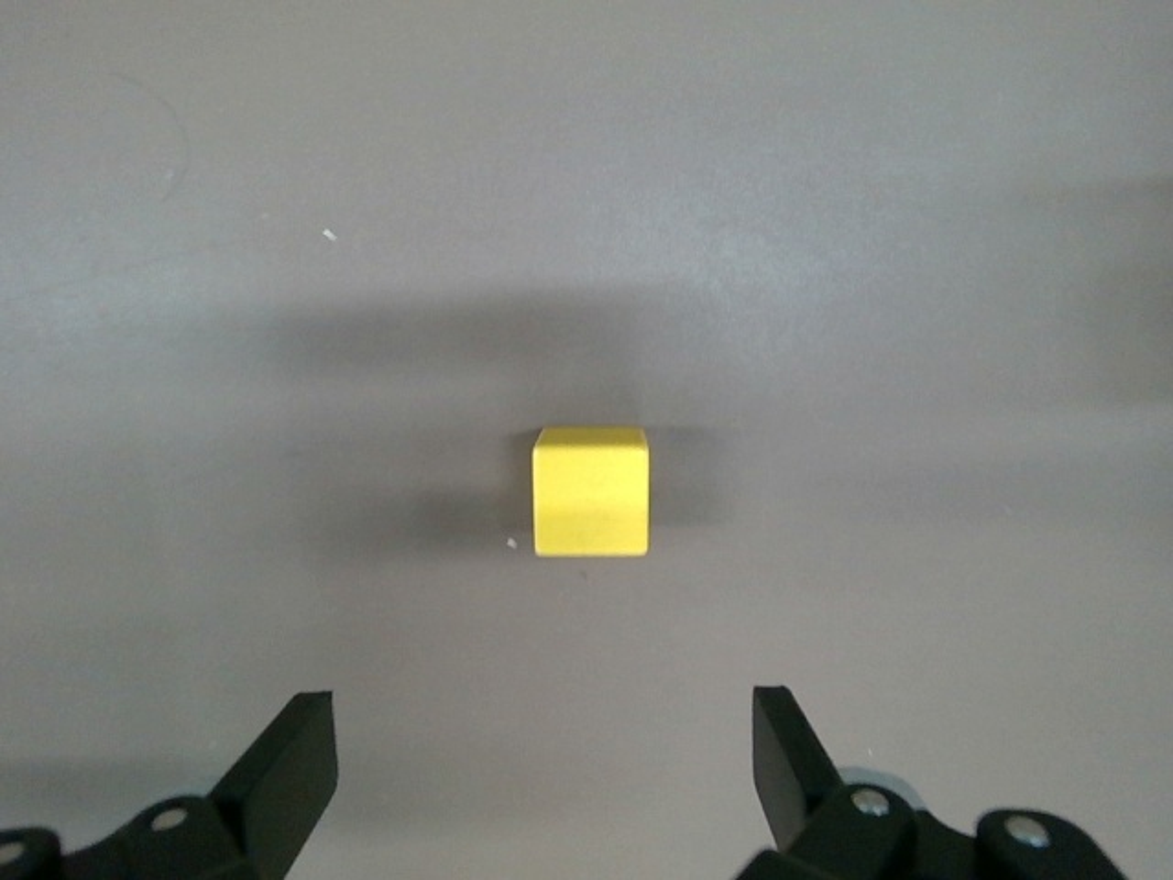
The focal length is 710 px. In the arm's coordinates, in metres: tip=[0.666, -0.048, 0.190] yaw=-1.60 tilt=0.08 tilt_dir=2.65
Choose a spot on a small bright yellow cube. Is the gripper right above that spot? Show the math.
Small bright yellow cube: pixel (592, 472)
Spot straight below the gripper: (574, 519)
Error right in the picture ≈ 0.007 m
Error up in the picture ≈ 0.020 m
Picture right, in the arm's axes = (cos(yaw), sin(yaw)) = (cos(-1.60), sin(-1.60)) = (-0.029, -1.000)
Picture up, in the arm's axes = (-sin(yaw), cos(yaw)) = (1.000, -0.029)
Move = error right · picture right + error up · picture up = 0.007 · (-0.029, -1.000) + 0.020 · (1.000, -0.029) = (0.020, -0.008) m
Goal = tip + move = (0.666, -0.048) + (0.020, -0.008) = (0.686, -0.056) m
Length of the move = √(0.020² + (-0.008)²) = 0.022 m
Lined up (within 0.02 m)? 0.022 ≥ 0.02, so no
